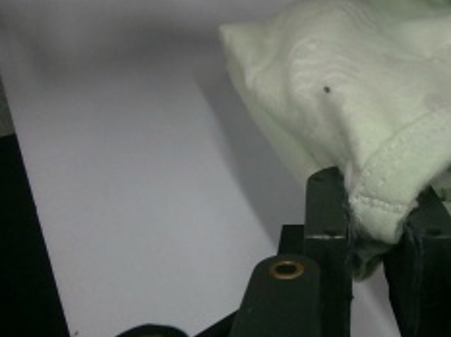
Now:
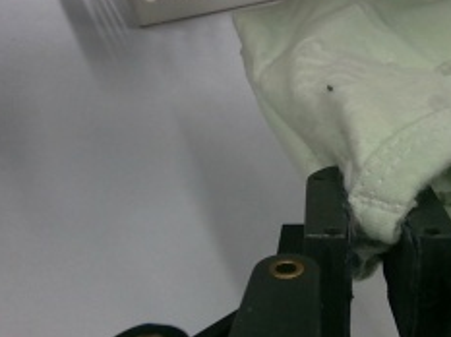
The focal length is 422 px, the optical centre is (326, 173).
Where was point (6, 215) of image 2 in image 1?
[50, 108]
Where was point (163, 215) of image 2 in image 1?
[205, 102]
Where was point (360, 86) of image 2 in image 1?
moved
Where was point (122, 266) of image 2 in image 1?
[170, 149]
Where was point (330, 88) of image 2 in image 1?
moved
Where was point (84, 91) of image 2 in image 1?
out of view
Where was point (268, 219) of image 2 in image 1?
hidden
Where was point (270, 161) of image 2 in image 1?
hidden
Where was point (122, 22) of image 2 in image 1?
out of view
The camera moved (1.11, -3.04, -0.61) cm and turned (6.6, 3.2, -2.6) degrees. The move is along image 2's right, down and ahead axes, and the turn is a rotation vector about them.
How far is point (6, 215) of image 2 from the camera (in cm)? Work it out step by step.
In image 1: (50, 108)
Lens distortion: small
Corrected for the turn = (50, 108) rotated by (-6.6, -3.2, 2.6) degrees = (21, 142)
Disparity in y = 142 − 215 = -73 px
Pixels from centre = 142 − 173 = -31 px
Depth = (focal length × move down − pixels from centre × move ahead) ÷ disparity = (422 × (-3.04) − (-31) × (-0.61)) ÷ (-73) = (-1282.88 − 18.91) ÷ (-73) = -1301.79 ÷ (-73) = 17.8 cm
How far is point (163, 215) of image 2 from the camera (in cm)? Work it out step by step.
In image 1: (205, 102)
Lens distortion: small
Corrected for the turn = (205, 102) rotated by (-6.6, -3.2, 2.6) degrees = (183, 144)
Disparity in y = 144 − 215 = -71 px
Pixels from centre = 144 − 173 = -29 px
Depth = (focal length × move down − pixels from centre × move ahead) ÷ disparity = (422 × (-3.04) − (-29) × (-0.61)) ÷ (-71) = (-1282.88 − 17.69) ÷ (-71) = -1300.57 ÷ (-71) = 18.3 cm
